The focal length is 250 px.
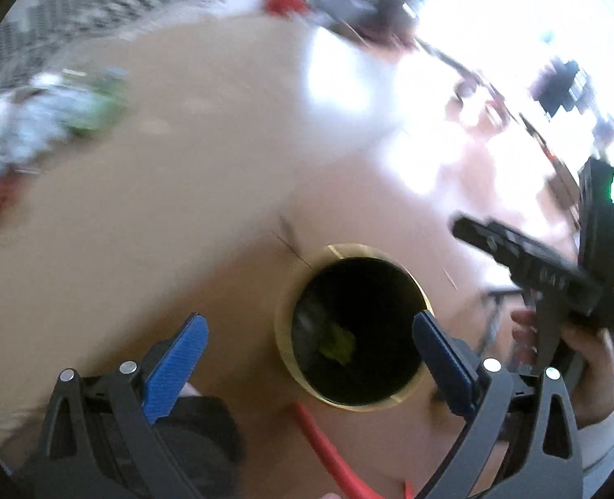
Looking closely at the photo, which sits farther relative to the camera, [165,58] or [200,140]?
[165,58]

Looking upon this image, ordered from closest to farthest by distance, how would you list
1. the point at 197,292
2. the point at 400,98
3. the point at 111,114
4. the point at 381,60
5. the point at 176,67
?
the point at 197,292, the point at 111,114, the point at 176,67, the point at 400,98, the point at 381,60

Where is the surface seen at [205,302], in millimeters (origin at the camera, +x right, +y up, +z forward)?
(-57, -30, 131)

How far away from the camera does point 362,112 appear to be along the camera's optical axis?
0.796 ft

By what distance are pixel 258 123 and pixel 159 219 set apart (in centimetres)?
12.0

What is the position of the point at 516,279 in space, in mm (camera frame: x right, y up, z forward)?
(142, -22, 127)

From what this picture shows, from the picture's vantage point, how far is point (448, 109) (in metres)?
1.359

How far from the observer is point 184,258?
0.455 feet

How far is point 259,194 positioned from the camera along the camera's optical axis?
16.8cm

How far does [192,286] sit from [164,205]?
0.201 feet

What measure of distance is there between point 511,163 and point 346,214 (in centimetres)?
195.0

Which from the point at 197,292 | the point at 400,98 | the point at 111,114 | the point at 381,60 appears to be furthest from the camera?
the point at 381,60

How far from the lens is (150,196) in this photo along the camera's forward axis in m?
0.150

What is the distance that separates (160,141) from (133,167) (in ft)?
0.111

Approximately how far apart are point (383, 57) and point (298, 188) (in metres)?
2.127

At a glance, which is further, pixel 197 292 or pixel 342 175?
pixel 342 175

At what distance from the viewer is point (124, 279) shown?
0.406 ft

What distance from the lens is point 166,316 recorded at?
0.402ft

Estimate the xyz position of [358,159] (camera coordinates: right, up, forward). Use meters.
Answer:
(0.044, 0.077, 0.204)

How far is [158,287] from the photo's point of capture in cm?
12.8

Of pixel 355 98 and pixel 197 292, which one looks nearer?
pixel 197 292

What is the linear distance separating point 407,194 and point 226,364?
0.619 ft

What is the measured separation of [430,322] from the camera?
0.292ft
